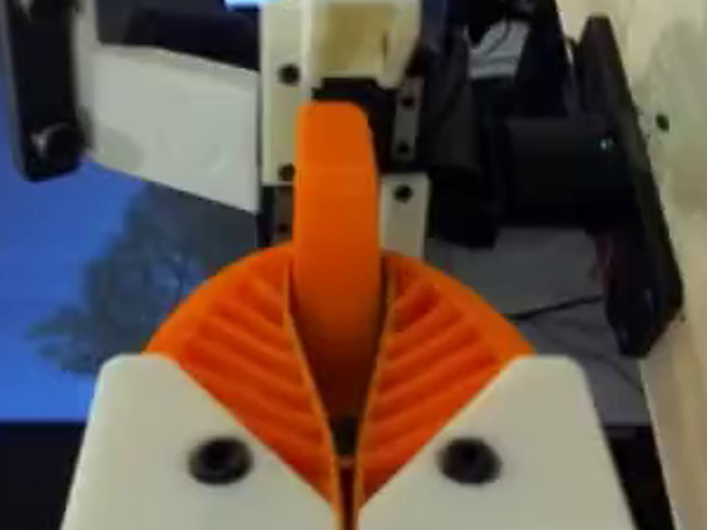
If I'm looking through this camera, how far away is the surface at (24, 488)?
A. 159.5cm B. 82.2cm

A.

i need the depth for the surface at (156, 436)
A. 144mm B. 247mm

A.

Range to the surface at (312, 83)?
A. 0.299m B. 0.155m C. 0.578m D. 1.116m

A.

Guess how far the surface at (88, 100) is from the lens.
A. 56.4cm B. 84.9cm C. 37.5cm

C.

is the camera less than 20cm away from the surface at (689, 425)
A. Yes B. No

B.

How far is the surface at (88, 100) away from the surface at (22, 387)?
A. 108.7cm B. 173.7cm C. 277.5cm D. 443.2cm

B.

